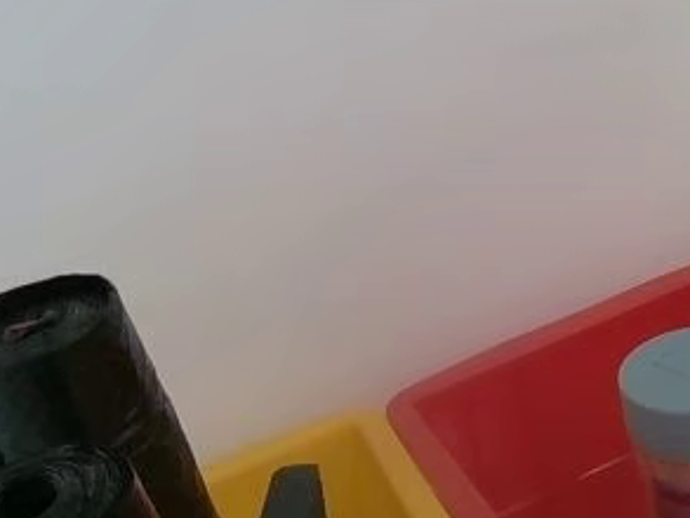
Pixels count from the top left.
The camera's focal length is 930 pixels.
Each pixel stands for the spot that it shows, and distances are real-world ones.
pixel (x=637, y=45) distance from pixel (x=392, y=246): 133mm
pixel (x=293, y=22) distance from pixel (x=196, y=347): 123mm
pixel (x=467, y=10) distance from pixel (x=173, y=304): 156mm
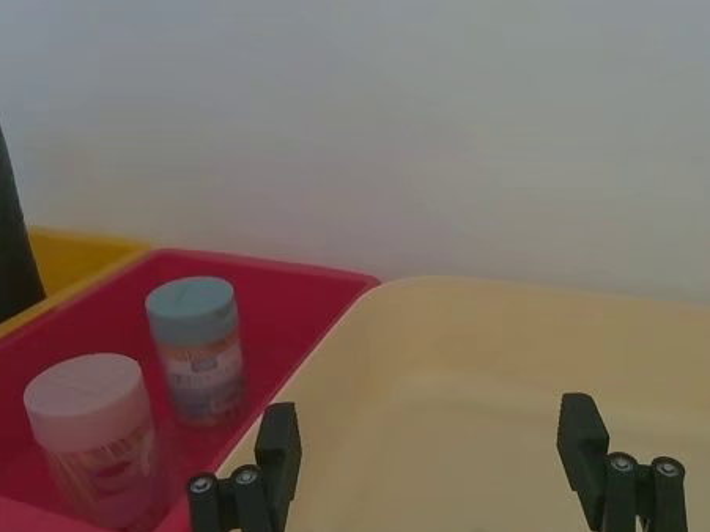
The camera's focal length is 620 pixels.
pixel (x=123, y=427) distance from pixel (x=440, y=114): 254mm
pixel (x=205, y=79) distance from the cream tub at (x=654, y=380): 358mm
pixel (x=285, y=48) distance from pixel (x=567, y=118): 186mm
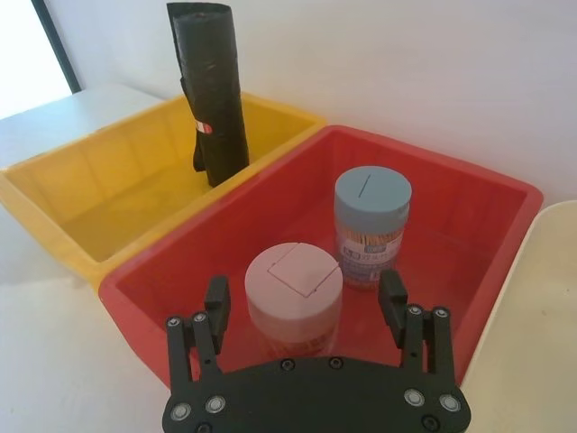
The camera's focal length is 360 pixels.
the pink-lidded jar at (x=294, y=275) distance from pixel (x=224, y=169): 202mm
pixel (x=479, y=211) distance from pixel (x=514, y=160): 53mm
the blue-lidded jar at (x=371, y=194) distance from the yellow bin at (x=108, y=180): 279mm
